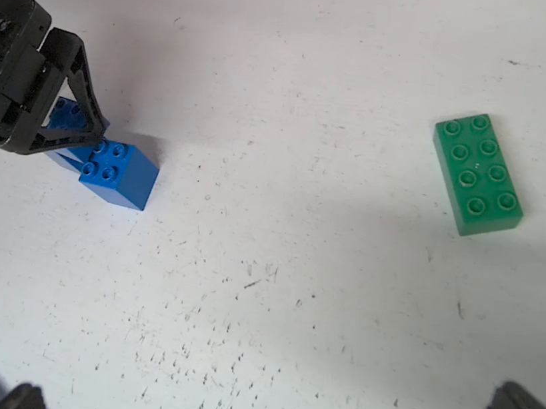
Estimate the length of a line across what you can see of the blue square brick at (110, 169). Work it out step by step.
Physical size ≈ 4.7 cm
Edge pixels: (88, 160), (152, 186)
Size in pixels = √((152 - 88)² + (186 - 160)²) = 69 px
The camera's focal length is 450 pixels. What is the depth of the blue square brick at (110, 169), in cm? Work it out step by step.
Distance = focal length × physical size / size in pixels = 450 × 4.7 / 69 = 30.7 cm
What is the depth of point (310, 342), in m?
0.261
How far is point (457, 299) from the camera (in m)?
0.253
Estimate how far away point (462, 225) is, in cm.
25.8
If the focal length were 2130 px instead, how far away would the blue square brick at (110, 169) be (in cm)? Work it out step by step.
Distance = focal length × physical size / size in pixels = 2130 × 4.7 / 69 = 145.1 cm
